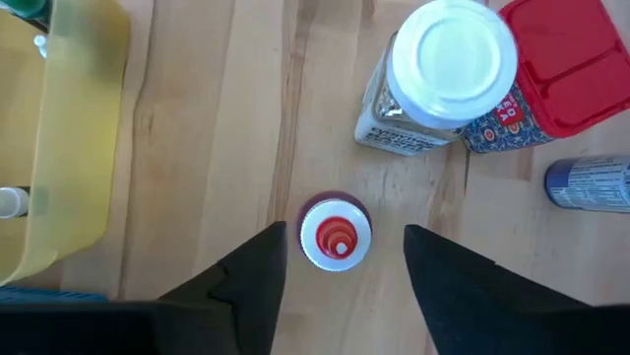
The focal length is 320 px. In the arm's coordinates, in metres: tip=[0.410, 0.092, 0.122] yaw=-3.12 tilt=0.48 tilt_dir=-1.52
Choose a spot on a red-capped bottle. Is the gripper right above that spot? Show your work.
Red-capped bottle: pixel (335, 234)
Where the gripper would land: (346, 235)
Gap right in the picture ≈ -0.004 m
Gap up in the picture ≈ 0.000 m
Picture right, in the arm's axes = (cos(yaw), sin(yaw)) = (cos(-3.12), sin(-3.12)) = (-1.000, -0.022)
Picture up, in the arm's axes = (-sin(yaw), cos(yaw)) = (0.022, -1.000)
Move = gap right × picture right + gap up × picture up = -0.004 × (-1.000, -0.022) + 0.000 × (0.022, -1.000) = (0.004, 0.000) m
New position = tip + move = (0.410, 0.092) + (0.004, 0.000) = (0.414, 0.092) m
Length of the move = √(0.004² + 0.000²) = 0.004 m
Lined up (within 0.02 m)? 0.004 < 0.02, so yes
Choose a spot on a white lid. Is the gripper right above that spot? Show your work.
White lid: pixel (438, 73)
Where the gripper would land: (346, 235)
Gap right in the picture ≈ 0.033 m
Gap up in the picture ≈ 0.055 m
Picture right, in the arm's axes = (cos(yaw), sin(yaw)) = (cos(-3.12), sin(-3.12)) = (-1.000, -0.022)
Picture up, in the arm's axes = (-sin(yaw), cos(yaw)) = (0.022, -1.000)
Move = gap right × picture right + gap up × picture up = 0.033 × (-1.000, -0.022) + 0.055 × (0.022, -1.000) = (-0.032, -0.056) m
New position = tip + move = (0.410, 0.092) + (-0.032, -0.056) = (0.378, 0.036) m
Length of the move = √((-0.032)² + (-0.056)²) = 0.064 m
Lined up (within 0.02 m)? 0.064 ≥ 0.02, so no
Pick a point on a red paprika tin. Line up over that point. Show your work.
Red paprika tin: pixel (551, 69)
Where the gripper would land: (346, 235)
Gap right in the picture ≈ 0.093 m
Gap up in the picture ≈ 0.070 m
Picture right, in the arm's axes = (cos(yaw), sin(yaw)) = (cos(-3.12), sin(-3.12)) = (-1.000, -0.022)
Picture up, in the arm's axes = (-sin(yaw), cos(yaw)) = (0.022, -1.000)
Move = gap right × picture right + gap up × picture up = 0.093 × (-1.000, -0.022) + 0.070 × (0.022, -1.000) = (-0.091, -0.072) m
New position = tip + move = (0.410, 0.092) + (-0.091, -0.072) = (0.319, 0.020) m
Length of the move = √((-0.091)² + (-0.072)²) = 0.116 m
Lined up before moving (within 0.02 m)? 0.116 ≥ 0.02, so no
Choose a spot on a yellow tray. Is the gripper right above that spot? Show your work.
Yellow tray: pixel (59, 148)
Where the gripper would land: (346, 235)
Gap right in the picture ≈ -0.145 m
Gap up in the picture ≈ 0.043 m
Picture right, in the arm's axes = (cos(yaw), sin(yaw)) = (cos(-3.12), sin(-3.12)) = (-1.000, -0.022)
Picture up, in the arm's axes = (-sin(yaw), cos(yaw)) = (0.022, -1.000)
Move = gap right × picture right + gap up × picture up = -0.145 × (-1.000, -0.022) + 0.043 × (0.022, -1.000) = (0.146, -0.040) m
New position = tip + move = (0.410, 0.092) + (0.146, -0.040) = (0.556, 0.052) m
Length of the move = √(0.146² + (-0.040)²) = 0.151 m
Lined up (within 0.02 m)? 0.151 ≥ 0.02, so no
